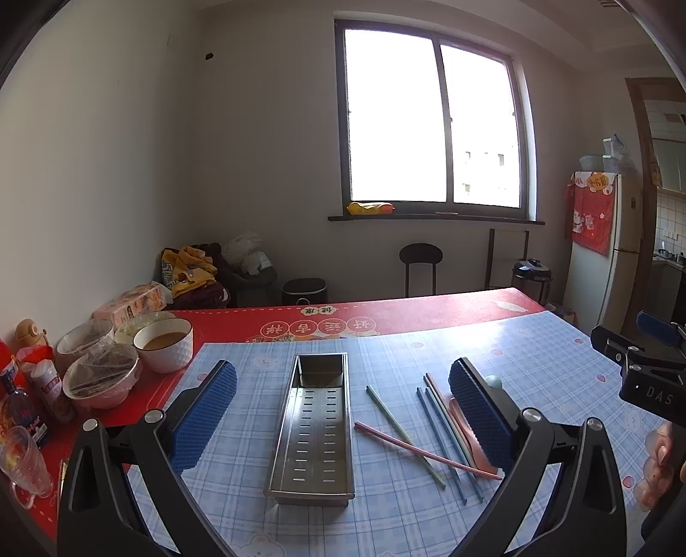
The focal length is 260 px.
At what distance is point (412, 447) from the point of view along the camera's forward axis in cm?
28.9

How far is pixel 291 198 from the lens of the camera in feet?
4.41

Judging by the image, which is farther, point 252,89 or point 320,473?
point 252,89

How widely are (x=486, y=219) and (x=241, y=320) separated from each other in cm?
150.4

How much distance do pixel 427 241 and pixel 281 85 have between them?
1.25 m

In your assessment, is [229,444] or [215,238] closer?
[229,444]

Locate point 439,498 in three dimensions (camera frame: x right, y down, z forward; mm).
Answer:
(115, 248, 215)

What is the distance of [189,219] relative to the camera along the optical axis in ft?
4.02

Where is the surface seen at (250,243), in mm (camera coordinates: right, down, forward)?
(-426, -199, 1189)

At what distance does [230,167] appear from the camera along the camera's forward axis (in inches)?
49.61

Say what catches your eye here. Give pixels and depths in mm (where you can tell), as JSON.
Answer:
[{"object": "glass", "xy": [22, 463]}, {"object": "long steel perforated tray", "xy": [315, 433], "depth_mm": 335}, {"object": "red cloth", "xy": [386, 313], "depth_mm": 706}]

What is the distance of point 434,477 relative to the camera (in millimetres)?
246

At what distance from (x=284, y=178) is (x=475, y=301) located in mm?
1108

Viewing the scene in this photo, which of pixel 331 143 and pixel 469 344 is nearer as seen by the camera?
pixel 469 344

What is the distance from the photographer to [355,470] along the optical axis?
27.3cm

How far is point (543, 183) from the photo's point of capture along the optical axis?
4.548 feet

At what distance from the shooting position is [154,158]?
2.771 ft

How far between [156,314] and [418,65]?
1.96 meters
